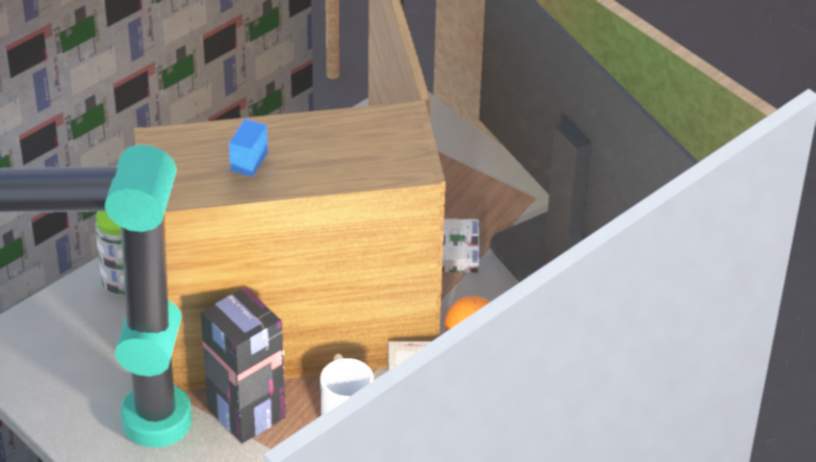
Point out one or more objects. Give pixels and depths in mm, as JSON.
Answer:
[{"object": "monitor", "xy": [566, 133], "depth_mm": 3194}]

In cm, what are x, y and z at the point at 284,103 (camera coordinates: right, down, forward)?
(-21.6, -22.3, 394.9)

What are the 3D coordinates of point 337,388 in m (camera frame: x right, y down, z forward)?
(-0.099, 0.221, 3.163)

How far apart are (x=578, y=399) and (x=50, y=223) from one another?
1110 mm

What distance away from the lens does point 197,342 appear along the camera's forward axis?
3148mm

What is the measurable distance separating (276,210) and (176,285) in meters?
0.19

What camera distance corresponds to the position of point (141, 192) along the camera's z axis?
2794 mm

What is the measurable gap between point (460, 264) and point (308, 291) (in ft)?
1.12

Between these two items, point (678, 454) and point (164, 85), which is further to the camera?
point (164, 85)

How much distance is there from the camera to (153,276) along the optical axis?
292.5 cm

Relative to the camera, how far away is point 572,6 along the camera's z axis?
339.1 cm

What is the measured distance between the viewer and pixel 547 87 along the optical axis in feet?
10.63

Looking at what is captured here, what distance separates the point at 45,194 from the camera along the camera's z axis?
2.86 metres

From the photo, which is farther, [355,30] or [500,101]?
[355,30]

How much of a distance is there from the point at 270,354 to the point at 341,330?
148mm

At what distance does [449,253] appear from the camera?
3374 mm

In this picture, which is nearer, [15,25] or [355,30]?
[15,25]

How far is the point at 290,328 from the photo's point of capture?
124.36 inches
